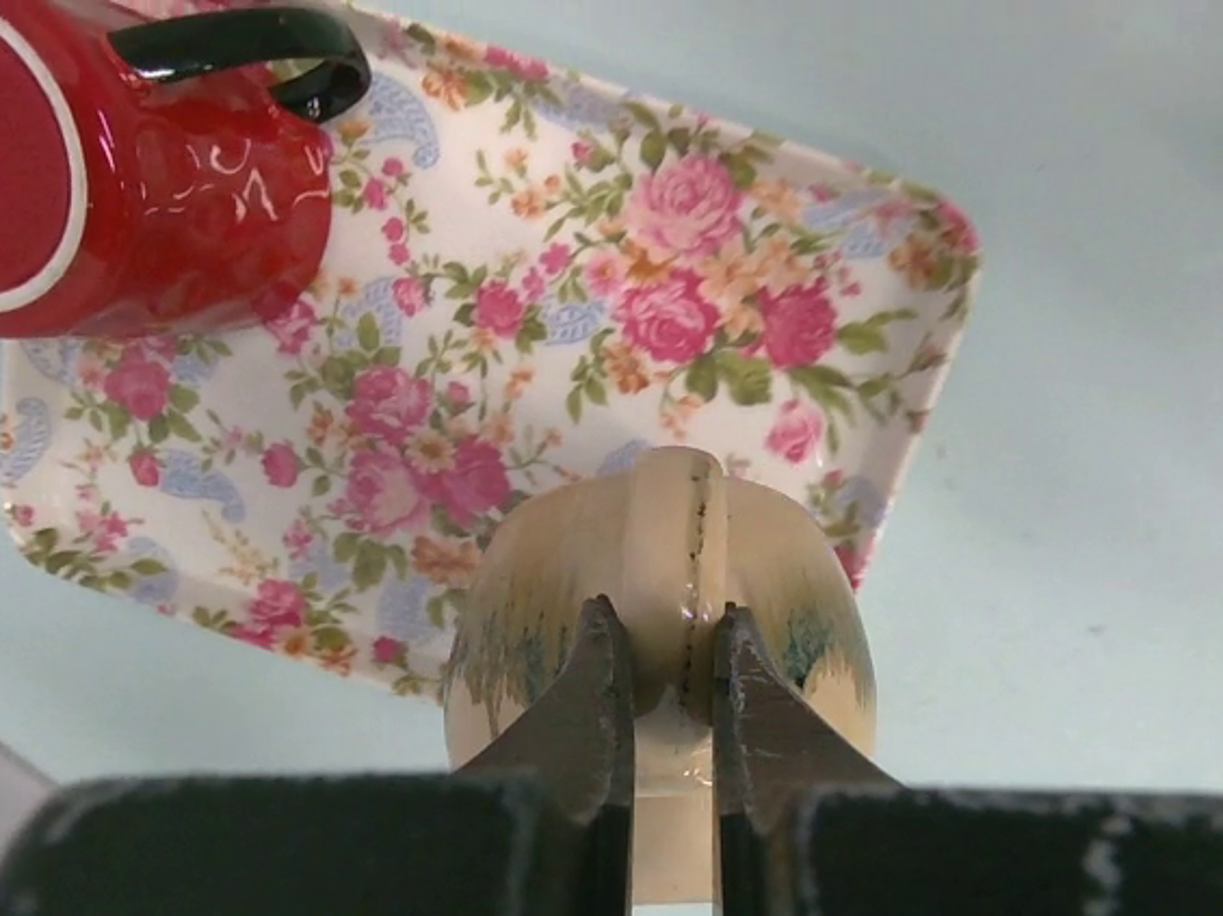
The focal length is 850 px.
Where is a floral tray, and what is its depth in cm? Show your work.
Position in the image: (583, 271)
Edges: (370, 676), (570, 74)
Size in the image = √((570 − 370)² + (676 − 74)²) = 634 px
Actual size ≈ 21.3 cm
Distance = focal length × actual size / size in the image = 850 × 21.3 / 634 = 28.6 cm
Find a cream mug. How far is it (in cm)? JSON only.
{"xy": [678, 540], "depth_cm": 13.2}
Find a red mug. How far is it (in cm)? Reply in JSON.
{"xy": [163, 178], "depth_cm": 20.1}
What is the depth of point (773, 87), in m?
0.245
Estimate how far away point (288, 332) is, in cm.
28.1
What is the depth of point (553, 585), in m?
0.169
